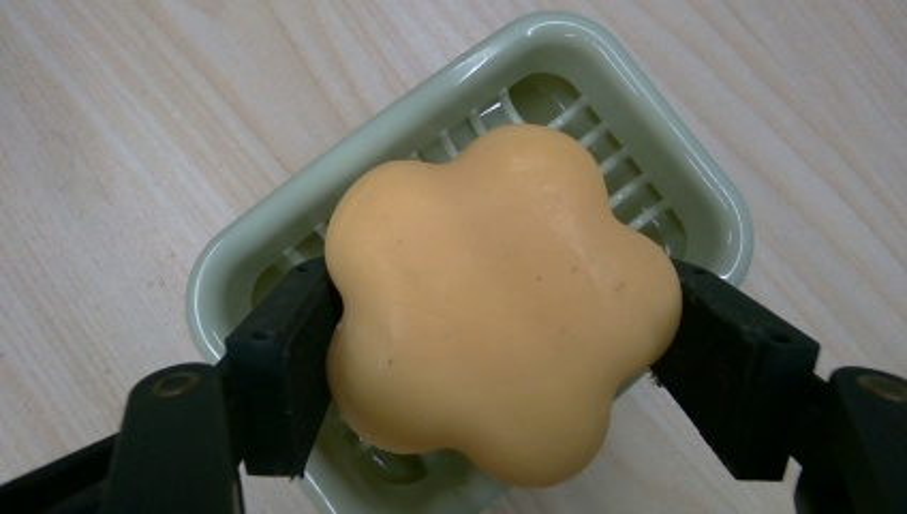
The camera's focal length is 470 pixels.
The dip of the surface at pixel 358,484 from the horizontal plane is 85 degrees.
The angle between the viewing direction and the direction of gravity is 6 degrees.
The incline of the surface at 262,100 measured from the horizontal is 0 degrees.
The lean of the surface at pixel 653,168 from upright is 20 degrees.
